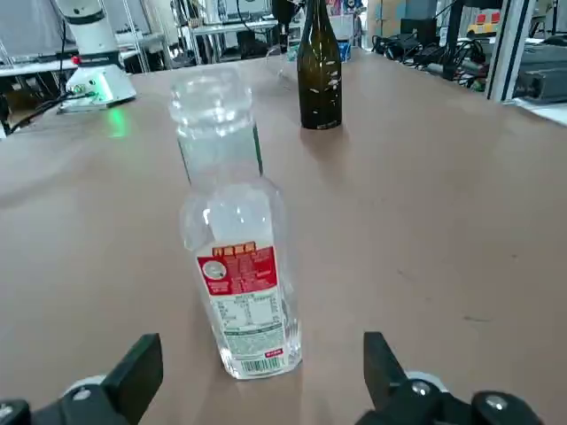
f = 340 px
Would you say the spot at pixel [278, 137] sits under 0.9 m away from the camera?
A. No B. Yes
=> B. Yes
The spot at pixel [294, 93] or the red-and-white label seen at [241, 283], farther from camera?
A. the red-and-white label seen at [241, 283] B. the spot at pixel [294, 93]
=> B. the spot at pixel [294, 93]
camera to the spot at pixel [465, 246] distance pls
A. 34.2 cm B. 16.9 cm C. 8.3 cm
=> A. 34.2 cm
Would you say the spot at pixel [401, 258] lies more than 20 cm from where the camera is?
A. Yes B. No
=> A. Yes
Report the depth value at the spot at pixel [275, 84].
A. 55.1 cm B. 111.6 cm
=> B. 111.6 cm
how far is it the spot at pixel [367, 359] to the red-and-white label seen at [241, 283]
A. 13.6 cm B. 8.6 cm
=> B. 8.6 cm
